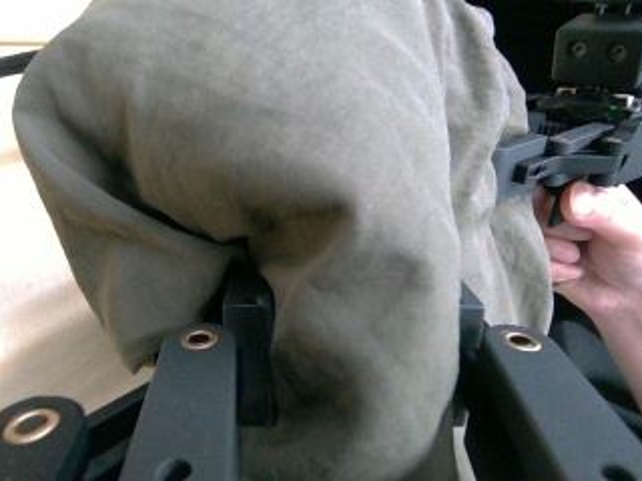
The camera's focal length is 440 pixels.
The surface at x=43, y=245: less than 0.1m from camera?
(A) No (B) Yes

(A) No

How far from the camera would you say the surface at x=259, y=315 is?
(A) 0.159m (B) 0.075m (C) 0.035m (D) 0.336m

(B) 0.075m

How far is the surface at x=245, y=349 from me, looking through this camera?
(A) 0.051m (B) 0.023m (C) 0.075m (D) 0.034m

(C) 0.075m

Can you tell how far the surface at x=428, y=359 is from the camera?
(A) 0.068m (B) 0.040m

(A) 0.068m

